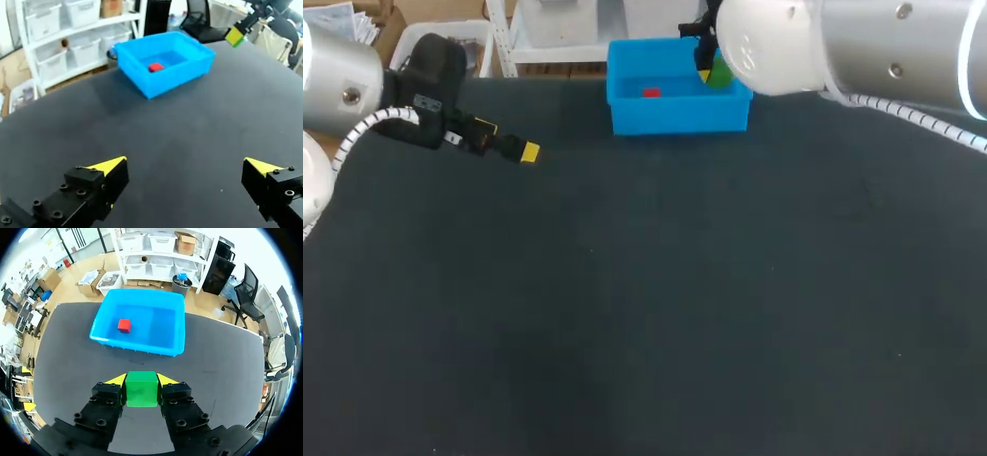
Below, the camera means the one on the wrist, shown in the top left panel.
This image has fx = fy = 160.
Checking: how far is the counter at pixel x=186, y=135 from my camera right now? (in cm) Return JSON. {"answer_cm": 30.5}
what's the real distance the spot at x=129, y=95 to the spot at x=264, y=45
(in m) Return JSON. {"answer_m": 1.961}
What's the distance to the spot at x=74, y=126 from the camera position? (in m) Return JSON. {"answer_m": 0.305}
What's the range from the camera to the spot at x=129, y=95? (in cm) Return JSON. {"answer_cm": 37.0}
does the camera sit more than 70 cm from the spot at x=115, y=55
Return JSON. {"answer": true}
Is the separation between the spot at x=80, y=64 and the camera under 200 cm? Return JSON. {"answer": true}
